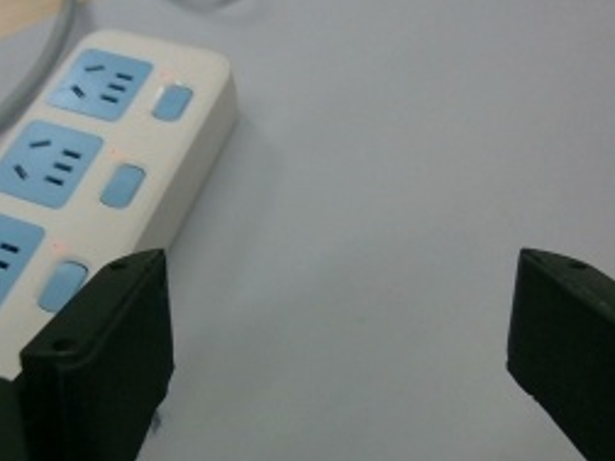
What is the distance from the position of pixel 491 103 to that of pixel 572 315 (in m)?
0.189

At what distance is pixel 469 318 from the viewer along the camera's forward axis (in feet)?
0.651

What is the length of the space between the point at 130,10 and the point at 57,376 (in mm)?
267

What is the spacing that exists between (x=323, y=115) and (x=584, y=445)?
190 millimetres

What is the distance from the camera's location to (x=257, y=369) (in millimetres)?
189

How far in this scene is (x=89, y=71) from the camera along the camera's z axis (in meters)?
0.221

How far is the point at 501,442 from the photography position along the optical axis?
0.579 feet

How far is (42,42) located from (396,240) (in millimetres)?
210

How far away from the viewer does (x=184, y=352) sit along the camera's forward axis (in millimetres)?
192

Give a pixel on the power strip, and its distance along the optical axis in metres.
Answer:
(40, 198), 0.189 metres

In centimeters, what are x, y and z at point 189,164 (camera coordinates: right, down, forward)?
(-4.6, -2.5, 20.6)

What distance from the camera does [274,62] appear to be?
26.5 centimetres

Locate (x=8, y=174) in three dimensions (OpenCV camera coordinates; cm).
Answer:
(-11.1, -2.1, 19.5)

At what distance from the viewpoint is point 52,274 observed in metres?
0.175

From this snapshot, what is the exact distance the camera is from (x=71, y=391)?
66 millimetres

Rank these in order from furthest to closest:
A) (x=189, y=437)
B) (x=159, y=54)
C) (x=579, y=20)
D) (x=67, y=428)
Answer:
(x=579, y=20) > (x=159, y=54) > (x=189, y=437) > (x=67, y=428)

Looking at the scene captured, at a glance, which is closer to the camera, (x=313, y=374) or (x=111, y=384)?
(x=111, y=384)

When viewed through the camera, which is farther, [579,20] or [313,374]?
[579,20]
